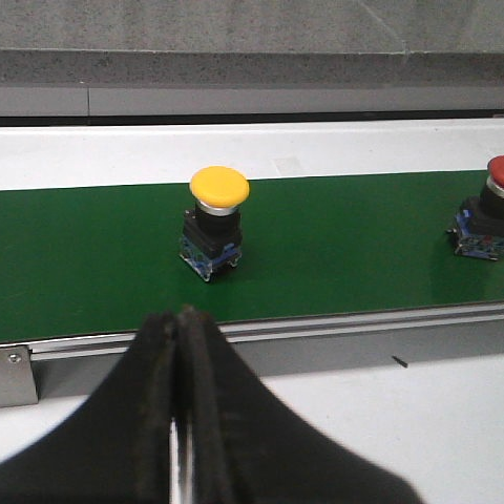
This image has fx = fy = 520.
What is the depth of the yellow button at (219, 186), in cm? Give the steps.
Real span: about 3.8 cm
Endpoints: (190, 186), (249, 186)
Span in the image = 249 - 190 = 59 px
Depth = focal length * real span / span in the image = 520 * 3.8 / 59 = 33.5 cm
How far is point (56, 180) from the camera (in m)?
0.548
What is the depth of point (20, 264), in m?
0.367
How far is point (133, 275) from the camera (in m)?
0.367
